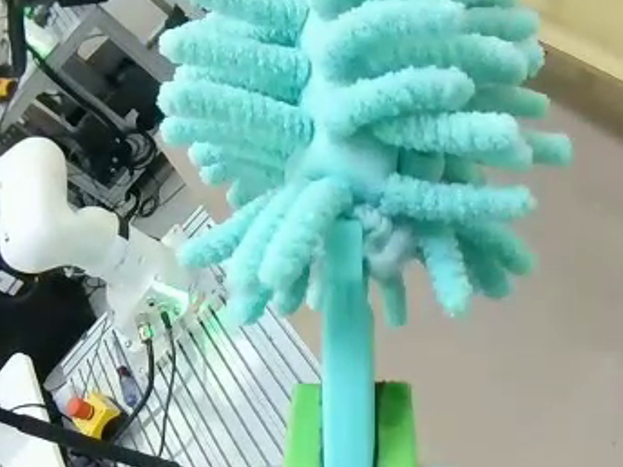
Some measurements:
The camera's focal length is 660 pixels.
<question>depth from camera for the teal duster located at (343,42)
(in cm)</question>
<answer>I'd say 11.3 centimeters.</answer>
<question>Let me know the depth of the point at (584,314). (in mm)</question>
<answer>Roughly 652 millimeters.</answer>
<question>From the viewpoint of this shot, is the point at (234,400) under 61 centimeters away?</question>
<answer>no</answer>
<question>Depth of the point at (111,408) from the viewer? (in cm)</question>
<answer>About 115.1 centimeters from the camera.</answer>
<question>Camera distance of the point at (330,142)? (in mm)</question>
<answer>Approximately 121 millimeters.</answer>
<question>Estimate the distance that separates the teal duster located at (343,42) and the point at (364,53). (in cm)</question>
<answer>Approximately 0.4 centimeters.</answer>
